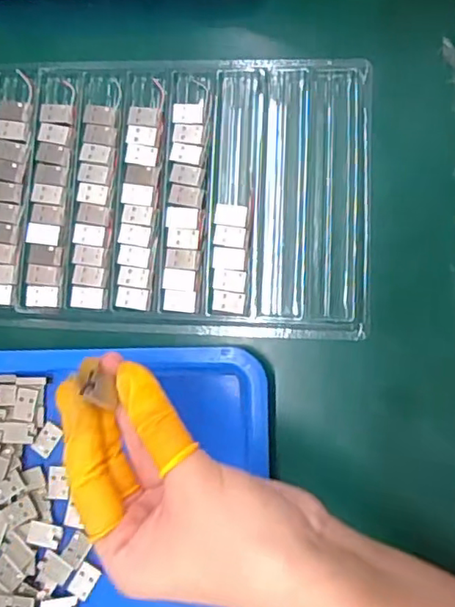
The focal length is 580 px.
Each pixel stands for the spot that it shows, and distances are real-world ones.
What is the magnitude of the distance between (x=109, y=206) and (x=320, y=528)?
0.687ft

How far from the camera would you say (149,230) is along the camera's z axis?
1.127 ft

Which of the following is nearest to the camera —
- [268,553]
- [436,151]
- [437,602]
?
[268,553]

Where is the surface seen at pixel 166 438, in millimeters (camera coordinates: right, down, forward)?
(-26, 56, 254)

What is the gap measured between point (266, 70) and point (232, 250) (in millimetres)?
111

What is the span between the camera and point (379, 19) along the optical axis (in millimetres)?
353

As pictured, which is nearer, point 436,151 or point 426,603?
point 426,603

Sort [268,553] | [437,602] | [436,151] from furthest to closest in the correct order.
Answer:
[436,151], [437,602], [268,553]

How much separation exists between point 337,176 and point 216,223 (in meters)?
0.076

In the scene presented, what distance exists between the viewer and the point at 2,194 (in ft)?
1.166

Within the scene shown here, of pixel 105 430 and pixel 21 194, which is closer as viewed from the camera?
pixel 105 430

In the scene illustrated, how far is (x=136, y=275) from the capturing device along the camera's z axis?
0.344 metres

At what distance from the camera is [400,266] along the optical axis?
13.00 inches

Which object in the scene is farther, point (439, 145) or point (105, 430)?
point (439, 145)

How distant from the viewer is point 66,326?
1.160 feet

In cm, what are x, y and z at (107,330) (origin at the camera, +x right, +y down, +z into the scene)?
(-7.1, 1.5, 35.1)

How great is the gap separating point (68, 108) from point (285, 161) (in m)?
0.139

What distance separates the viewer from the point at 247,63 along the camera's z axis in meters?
0.343

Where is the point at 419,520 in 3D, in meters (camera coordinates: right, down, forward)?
(0.107, 0.119, 0.337)

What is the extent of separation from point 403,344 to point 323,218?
8.4 cm

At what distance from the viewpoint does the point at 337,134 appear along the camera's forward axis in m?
0.333

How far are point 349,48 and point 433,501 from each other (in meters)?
0.278

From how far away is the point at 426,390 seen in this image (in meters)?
0.326
